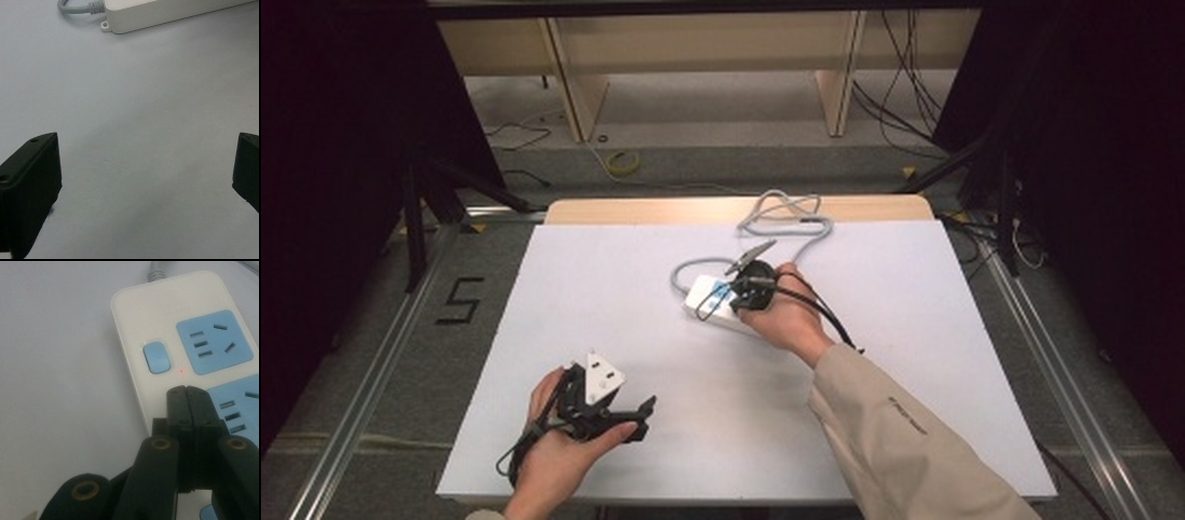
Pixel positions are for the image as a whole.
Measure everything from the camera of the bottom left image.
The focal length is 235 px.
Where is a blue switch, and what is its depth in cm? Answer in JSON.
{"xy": [157, 357], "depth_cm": 12.4}
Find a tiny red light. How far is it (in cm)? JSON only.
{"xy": [181, 370], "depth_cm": 12.2}
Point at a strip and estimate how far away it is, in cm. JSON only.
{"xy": [163, 310], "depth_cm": 13.4}
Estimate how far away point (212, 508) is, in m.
0.082
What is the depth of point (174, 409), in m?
0.084
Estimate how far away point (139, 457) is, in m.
0.064
